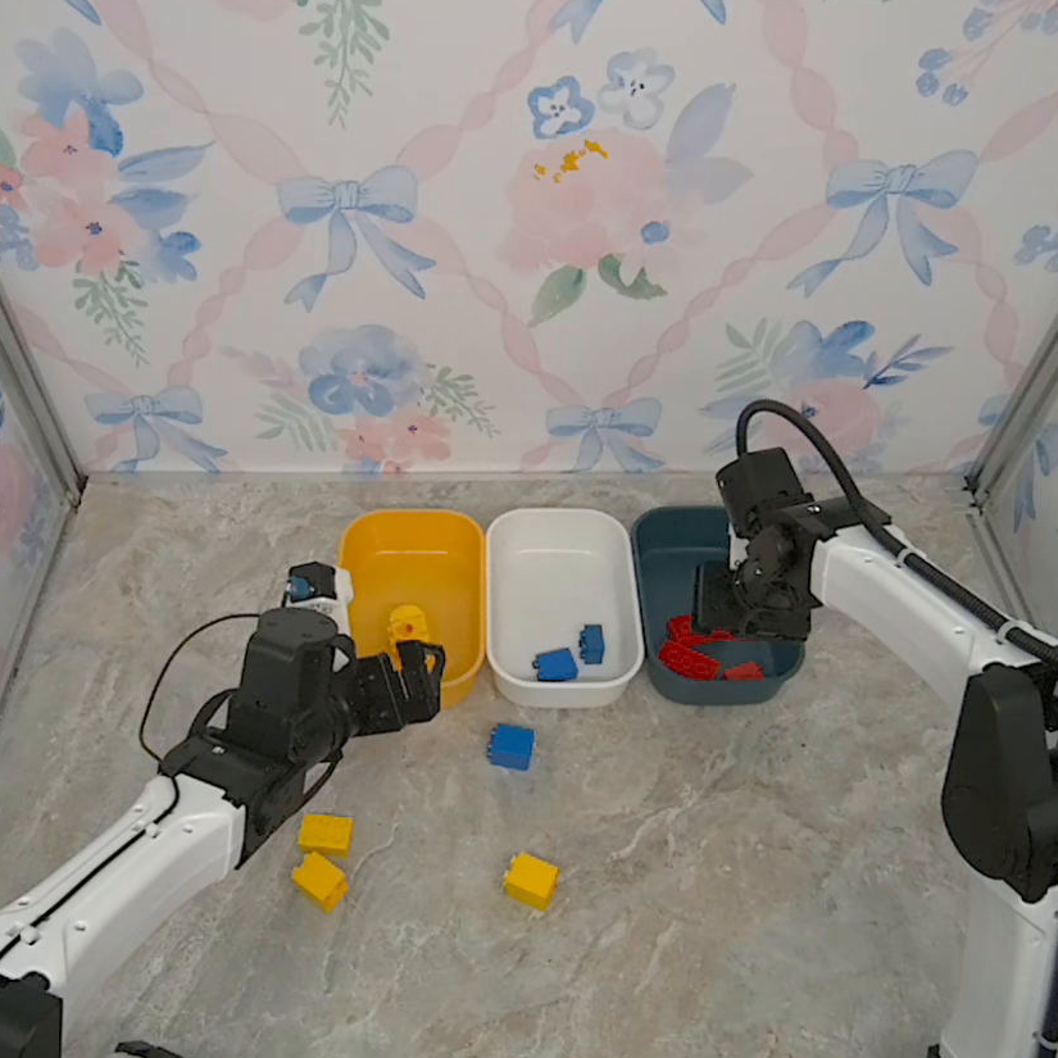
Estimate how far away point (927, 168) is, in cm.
95.3
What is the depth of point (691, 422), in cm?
120.7
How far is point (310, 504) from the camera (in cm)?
120.8
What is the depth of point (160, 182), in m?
0.96
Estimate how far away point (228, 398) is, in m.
1.18
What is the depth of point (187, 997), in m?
0.83
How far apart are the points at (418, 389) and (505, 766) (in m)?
0.47
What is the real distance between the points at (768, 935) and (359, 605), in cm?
53.5
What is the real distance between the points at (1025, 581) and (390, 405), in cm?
81.5
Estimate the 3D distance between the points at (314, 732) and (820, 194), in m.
0.74
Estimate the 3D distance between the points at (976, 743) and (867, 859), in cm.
41.4
